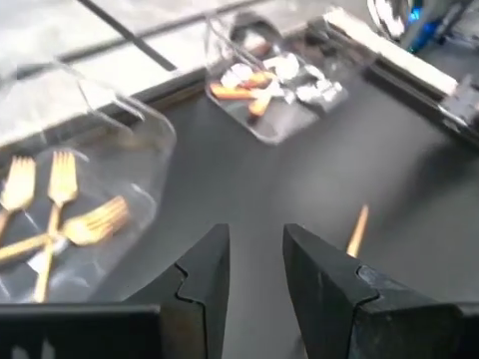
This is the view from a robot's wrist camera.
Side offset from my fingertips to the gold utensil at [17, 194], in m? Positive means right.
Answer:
-0.219
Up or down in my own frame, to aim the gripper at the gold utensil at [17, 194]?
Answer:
down
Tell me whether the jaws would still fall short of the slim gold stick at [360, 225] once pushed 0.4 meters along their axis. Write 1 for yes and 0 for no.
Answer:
0
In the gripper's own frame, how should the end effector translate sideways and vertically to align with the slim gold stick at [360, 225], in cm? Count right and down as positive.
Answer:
[14.6, 12.3]
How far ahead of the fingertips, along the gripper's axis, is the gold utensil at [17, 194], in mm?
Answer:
197
